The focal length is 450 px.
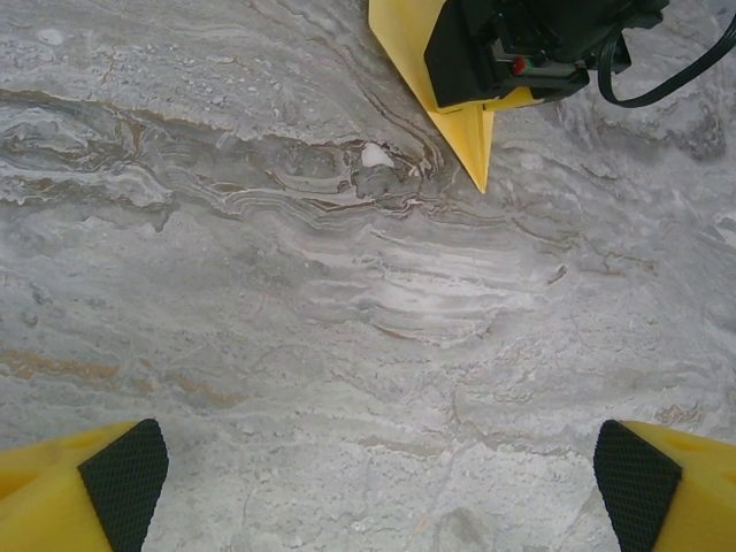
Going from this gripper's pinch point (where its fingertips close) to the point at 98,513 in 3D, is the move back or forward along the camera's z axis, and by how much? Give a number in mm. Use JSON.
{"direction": "back", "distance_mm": 20}

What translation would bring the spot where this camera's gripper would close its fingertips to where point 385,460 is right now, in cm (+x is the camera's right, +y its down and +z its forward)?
(0.5, 5.5, 12.7)

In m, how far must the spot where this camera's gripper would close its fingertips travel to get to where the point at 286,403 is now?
0.127

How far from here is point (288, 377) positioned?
21.5 centimetres

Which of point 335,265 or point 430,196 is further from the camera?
point 430,196

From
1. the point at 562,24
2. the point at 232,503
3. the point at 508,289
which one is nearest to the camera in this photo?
the point at 232,503

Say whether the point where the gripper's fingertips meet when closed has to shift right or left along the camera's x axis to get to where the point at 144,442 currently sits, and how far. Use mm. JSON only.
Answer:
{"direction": "left", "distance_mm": 46}

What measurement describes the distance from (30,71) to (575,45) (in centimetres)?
26.8

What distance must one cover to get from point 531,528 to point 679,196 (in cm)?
33.3

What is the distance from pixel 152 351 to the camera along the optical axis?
0.641ft

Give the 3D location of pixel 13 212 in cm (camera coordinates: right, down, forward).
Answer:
(-15.6, -2.8, 19.2)

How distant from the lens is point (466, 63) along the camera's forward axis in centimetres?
25.5

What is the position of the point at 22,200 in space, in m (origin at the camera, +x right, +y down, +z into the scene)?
(-0.154, -0.033, 0.195)

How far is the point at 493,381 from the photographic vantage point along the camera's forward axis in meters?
0.260

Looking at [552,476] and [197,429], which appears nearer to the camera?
[197,429]

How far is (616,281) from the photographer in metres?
0.334

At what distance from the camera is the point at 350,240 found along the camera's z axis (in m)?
0.255

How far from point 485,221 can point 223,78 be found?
184mm

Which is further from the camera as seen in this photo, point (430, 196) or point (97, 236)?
point (430, 196)

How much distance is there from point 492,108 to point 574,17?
9.1 cm

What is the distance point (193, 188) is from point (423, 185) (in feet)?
0.456

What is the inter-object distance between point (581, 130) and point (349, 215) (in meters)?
0.246

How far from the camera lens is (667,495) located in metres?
0.072

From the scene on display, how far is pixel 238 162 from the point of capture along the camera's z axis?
9.59 inches

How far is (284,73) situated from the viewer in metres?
0.277

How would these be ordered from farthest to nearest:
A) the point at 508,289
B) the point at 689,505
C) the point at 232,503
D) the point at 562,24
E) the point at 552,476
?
1. the point at 508,289
2. the point at 552,476
3. the point at 562,24
4. the point at 232,503
5. the point at 689,505

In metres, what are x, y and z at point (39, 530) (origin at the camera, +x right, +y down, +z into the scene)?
(-0.046, 0.035, 0.061)
